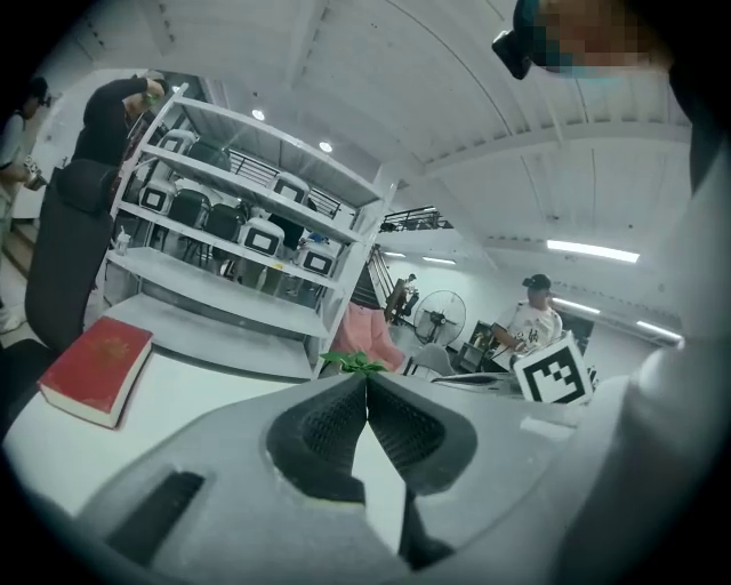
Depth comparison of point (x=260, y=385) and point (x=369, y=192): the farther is point (x=369, y=192).
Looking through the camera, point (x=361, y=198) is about 1.56 m away.
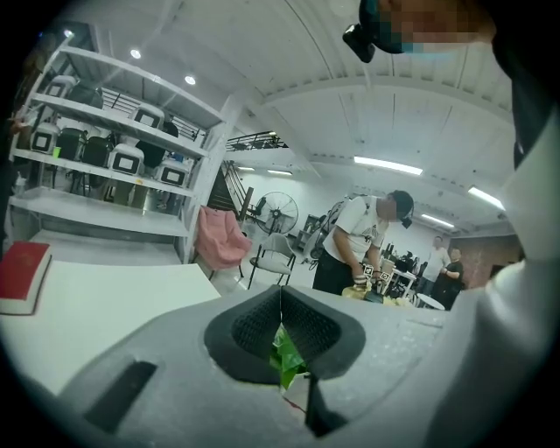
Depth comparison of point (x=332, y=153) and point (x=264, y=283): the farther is point (x=332, y=153).
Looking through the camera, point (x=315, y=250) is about 1.42 m away.
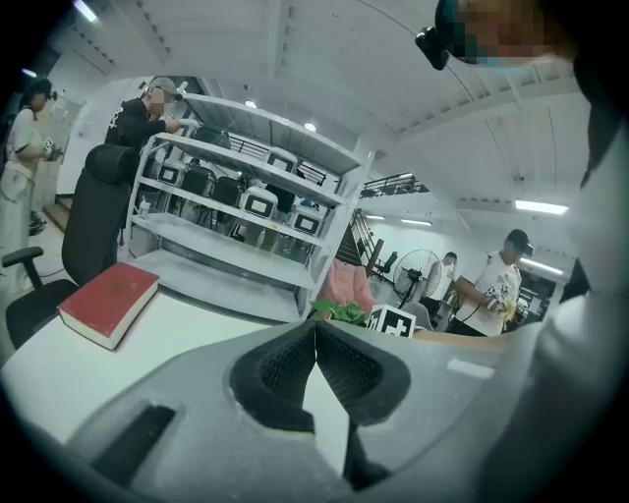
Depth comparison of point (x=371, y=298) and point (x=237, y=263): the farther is point (x=371, y=298).
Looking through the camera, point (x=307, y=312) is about 1.50 m away.
